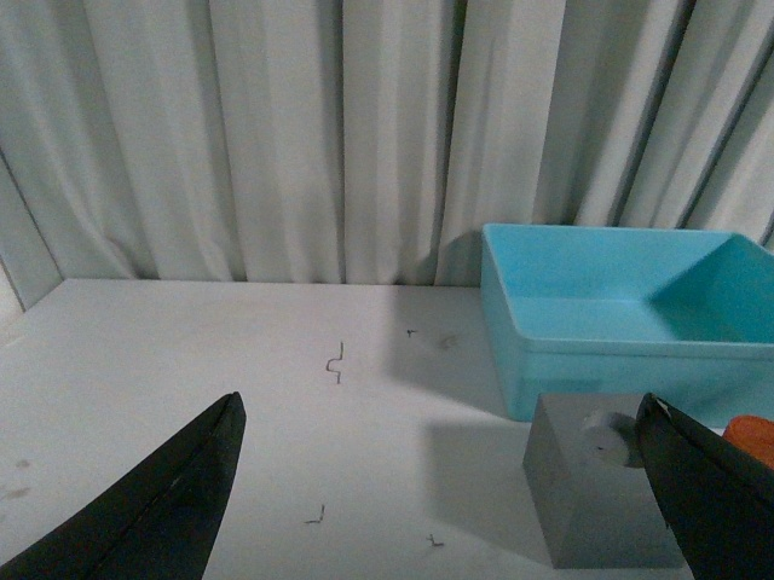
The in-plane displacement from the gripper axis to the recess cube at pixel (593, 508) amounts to 11.8 cm right and 18.9 cm down.
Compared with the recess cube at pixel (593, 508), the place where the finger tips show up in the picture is higher.
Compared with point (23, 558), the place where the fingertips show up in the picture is higher.
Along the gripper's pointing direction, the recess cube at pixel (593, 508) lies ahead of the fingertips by 11.2 cm.
